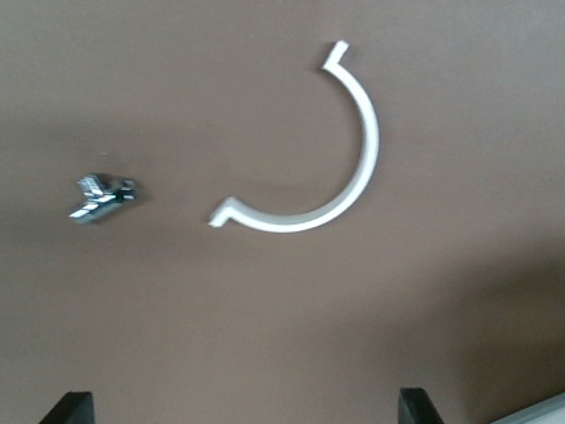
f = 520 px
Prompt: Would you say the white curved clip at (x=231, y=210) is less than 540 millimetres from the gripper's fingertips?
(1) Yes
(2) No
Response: 1

